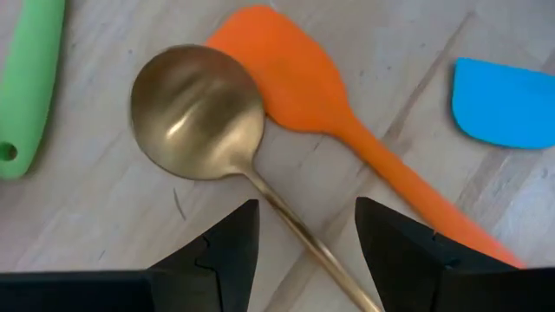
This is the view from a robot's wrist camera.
Please report the distance between the lens and pixel (373, 38).
a: 456mm b: 133mm c: 201mm d: 302mm
Answer: b
Pixel (360, 95) vs the gold spoon at pixel (199, 113): is the first one nearer the camera?
a: No b: Yes
Answer: a
Is pixel (62, 137) at less than 200mm from the camera?
a: Yes b: No
Answer: a
Please give distance of pixel (261, 15) from the gold spoon at pixel (199, 113).
a: 120mm b: 55mm
Answer: b
How far would I have to move to get from pixel (373, 38) to the orange spatula at pixel (298, 82) in a straight line?
a: 96mm b: 44mm
Answer: b
From where this photo was taken, how far away is the orange spatula at pixel (298, 82)?
a: 328mm b: 76mm c: 124mm d: 202mm
Answer: c
